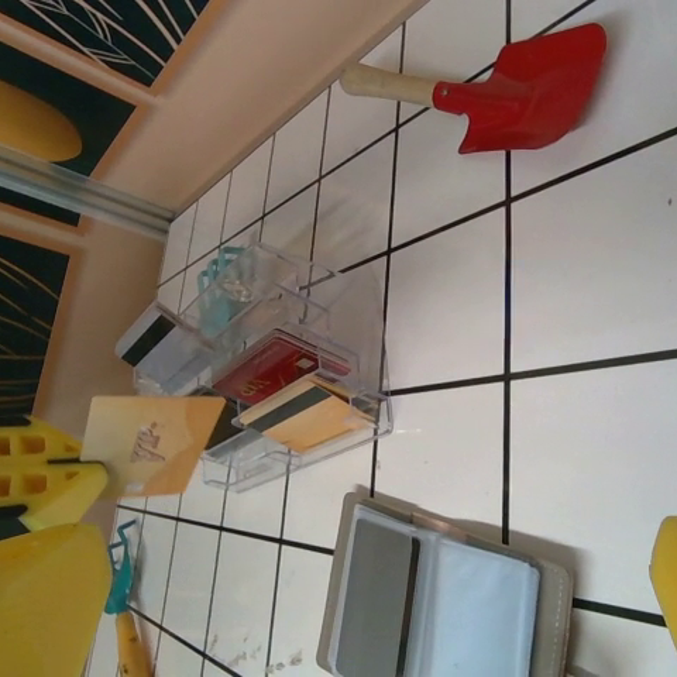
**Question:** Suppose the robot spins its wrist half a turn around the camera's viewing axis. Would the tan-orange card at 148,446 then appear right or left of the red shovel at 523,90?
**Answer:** right

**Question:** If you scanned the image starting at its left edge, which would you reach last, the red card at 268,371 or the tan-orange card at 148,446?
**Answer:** the red card

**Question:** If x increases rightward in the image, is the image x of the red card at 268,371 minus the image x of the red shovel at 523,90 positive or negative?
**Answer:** negative

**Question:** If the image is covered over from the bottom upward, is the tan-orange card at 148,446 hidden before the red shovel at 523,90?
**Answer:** yes

